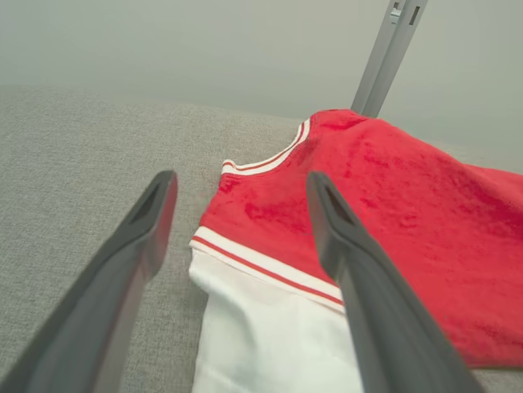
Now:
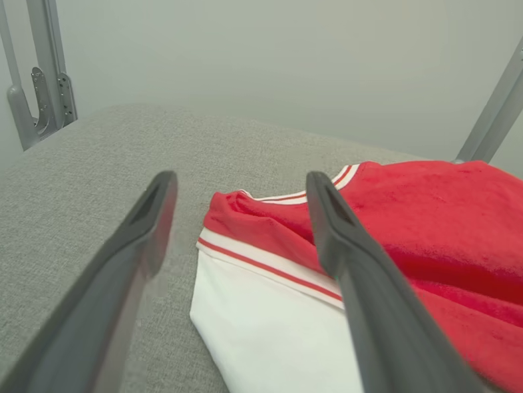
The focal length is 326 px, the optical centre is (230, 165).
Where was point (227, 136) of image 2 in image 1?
[91, 113]
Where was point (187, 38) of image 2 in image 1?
[64, 14]
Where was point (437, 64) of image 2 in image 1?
[318, 31]
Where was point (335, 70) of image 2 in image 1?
[224, 42]
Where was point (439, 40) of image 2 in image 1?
[317, 7]
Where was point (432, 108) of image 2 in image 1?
[319, 75]
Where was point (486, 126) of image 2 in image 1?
[368, 88]
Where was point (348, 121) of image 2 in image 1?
[245, 93]
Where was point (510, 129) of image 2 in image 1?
[389, 90]
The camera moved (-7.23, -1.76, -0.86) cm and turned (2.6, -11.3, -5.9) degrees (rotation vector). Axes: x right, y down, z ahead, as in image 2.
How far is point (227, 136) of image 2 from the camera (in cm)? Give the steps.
Same point in image 1: (91, 113)
Lens distortion: small
With the camera's turn undone = (91, 113) rotated by (-2.6, 11.3, 5.9) degrees = (167, 121)
Shift in x = 167 - 227 = -60 px
Pixels from centre = 167 - 230 = -63 px
Depth = (focal length · move right - pixels from centre · move ahead) / shift = (326 · (-7.23) - (-63) · (-0.86)) / (-60) = (-2356.98 - 54.18) / (-60) = -2411.16 / (-60) = 40.2 cm
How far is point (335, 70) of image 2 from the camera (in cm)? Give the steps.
Same point in image 1: (224, 42)
Lens distortion: small
With the camera's turn undone = (224, 42) rotated by (-2.6, 11.3, 5.9) degrees = (300, 60)
Shift in x = 300 - 335 = -35 px
Pixels from centre = 300 - 230 = 70 px
Depth = (focal length · move right - pixels from centre · move ahead) / shift = (326 · (-7.23) - 70 · (-0.86)) / (-35) = (-2356.98 - (-60.2)) / (-35) = -2296.78 / (-35) = 65.6 cm
